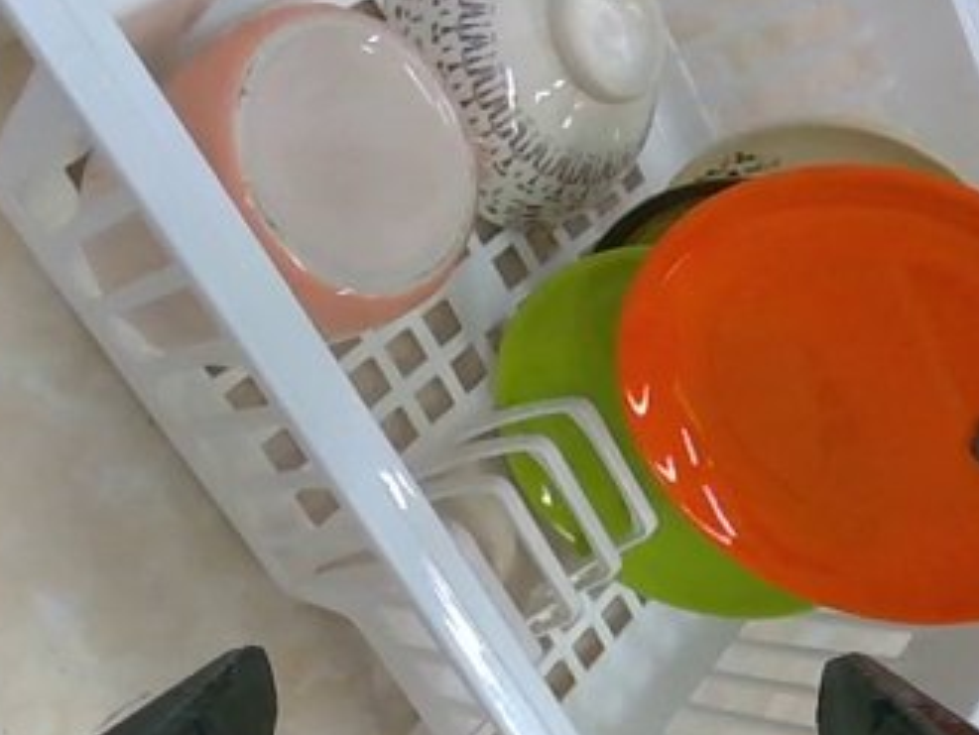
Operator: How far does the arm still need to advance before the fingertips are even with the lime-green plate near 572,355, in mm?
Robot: 224 millimetres
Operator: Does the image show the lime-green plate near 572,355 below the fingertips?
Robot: no
